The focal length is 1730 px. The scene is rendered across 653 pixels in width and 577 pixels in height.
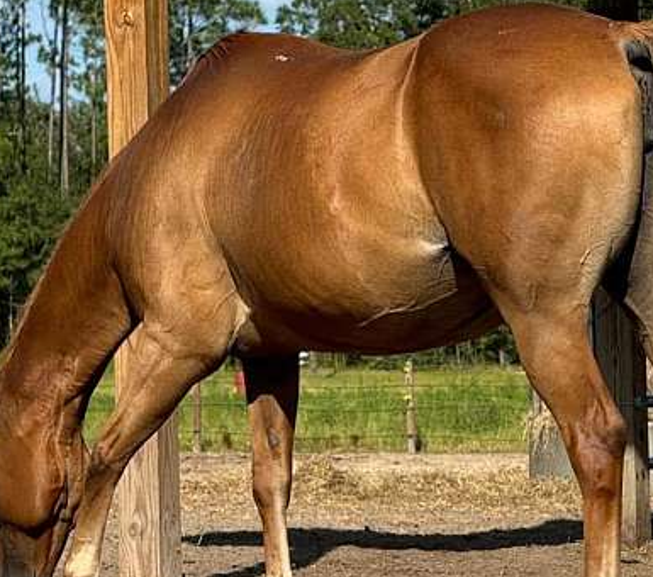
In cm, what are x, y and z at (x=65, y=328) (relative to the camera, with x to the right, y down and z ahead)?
(-89, 14, 593)

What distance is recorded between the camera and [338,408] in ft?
74.1

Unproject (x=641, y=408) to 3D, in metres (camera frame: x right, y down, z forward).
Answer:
(1.67, 0.63, 9.19)

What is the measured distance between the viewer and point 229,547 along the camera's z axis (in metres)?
9.21

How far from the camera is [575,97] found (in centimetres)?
480

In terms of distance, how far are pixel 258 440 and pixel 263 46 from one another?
4.48ft

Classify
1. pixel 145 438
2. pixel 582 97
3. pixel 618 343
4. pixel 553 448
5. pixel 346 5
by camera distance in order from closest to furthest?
pixel 582 97, pixel 145 438, pixel 618 343, pixel 553 448, pixel 346 5

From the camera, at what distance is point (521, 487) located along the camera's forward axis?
12.8 m

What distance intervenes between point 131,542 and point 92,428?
12.9 metres

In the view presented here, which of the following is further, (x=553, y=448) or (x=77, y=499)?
(x=553, y=448)

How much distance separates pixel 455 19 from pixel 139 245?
51.5 inches

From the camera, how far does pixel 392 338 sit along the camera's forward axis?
5.38 meters

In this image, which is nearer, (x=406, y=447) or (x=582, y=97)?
(x=582, y=97)

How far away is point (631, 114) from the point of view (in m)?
4.81

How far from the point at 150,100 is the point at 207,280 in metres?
1.95

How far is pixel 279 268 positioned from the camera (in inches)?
210

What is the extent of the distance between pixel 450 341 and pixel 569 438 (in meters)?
0.65

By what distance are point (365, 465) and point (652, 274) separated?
33.9 ft

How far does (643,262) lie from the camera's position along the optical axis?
504 cm

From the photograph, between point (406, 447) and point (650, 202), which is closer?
point (650, 202)

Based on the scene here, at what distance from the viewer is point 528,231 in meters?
4.80

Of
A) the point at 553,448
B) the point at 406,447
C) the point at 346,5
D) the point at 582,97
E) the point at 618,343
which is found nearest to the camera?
the point at 582,97

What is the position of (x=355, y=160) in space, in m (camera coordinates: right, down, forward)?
(0.09, -0.38, 5.11)
